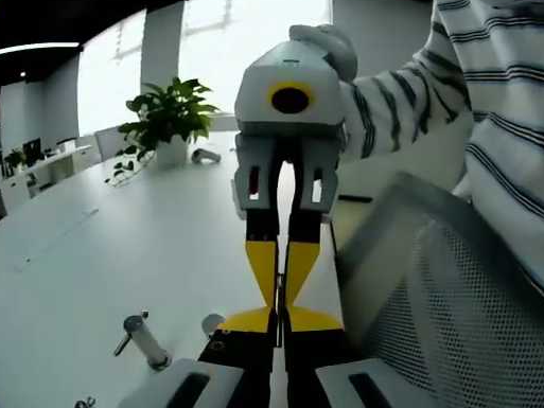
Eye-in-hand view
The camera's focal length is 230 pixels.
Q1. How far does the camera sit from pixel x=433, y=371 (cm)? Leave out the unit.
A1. 11.6

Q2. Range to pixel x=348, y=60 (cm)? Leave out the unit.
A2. 12.3

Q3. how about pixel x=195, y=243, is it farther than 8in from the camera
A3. Yes.

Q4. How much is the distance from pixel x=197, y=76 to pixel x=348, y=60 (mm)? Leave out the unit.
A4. 2793

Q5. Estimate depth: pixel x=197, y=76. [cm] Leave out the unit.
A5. 230.9

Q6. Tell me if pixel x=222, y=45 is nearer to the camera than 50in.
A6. No.

